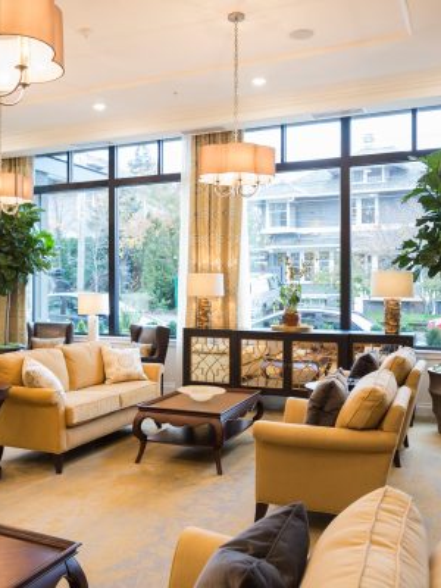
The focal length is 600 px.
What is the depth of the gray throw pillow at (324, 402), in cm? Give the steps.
Endpoints: (330, 374), (330, 426)
True size ~ 31.3 cm
Apparent size = 426 - 374 = 52 px
Depth = focal length * true size / apparent size = 600 * 31.3 / 52 = 361.2 cm
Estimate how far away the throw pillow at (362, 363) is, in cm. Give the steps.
Endpoints: (348, 376), (379, 360)
True size ~ 29.5 cm
Apparent size = sqrt((379 - 348)**2 + (376 - 360)**2) = 35 px
Depth = focal length * true size / apparent size = 600 * 29.5 / 35 = 505.7 cm
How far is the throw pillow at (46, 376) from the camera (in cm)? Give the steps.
Endpoints: (22, 377), (64, 387)
True size ~ 34.1 cm
Apparent size = sqrt((64 - 22)**2 + (387 - 377)**2) = 43 px
Depth = focal length * true size / apparent size = 600 * 34.1 / 43 = 475.8 cm
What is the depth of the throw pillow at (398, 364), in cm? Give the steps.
Endpoints: (391, 372), (414, 350)
True size ~ 23.3 cm
Apparent size = sqrt((414 - 391)**2 + (372 - 350)**2) = 32 px
Depth = focal length * true size / apparent size = 600 * 23.3 / 32 = 436.9 cm
